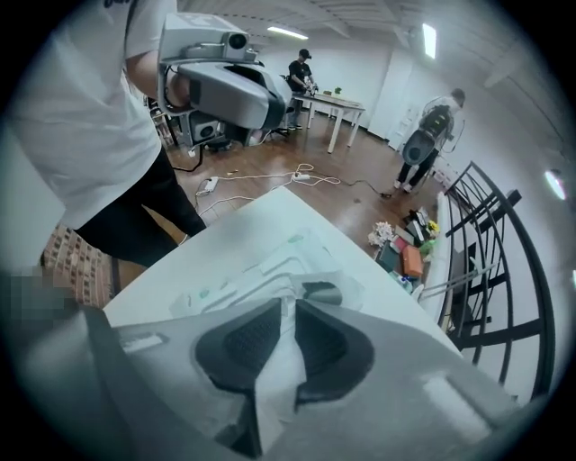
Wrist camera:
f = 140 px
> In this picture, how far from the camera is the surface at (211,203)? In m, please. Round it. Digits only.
1.25
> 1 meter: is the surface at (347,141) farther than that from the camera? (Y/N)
Y
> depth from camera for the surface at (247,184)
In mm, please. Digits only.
1426
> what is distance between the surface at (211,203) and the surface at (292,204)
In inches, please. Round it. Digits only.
51
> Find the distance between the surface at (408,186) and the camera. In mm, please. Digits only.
1686
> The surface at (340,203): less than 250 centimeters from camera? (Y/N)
Y
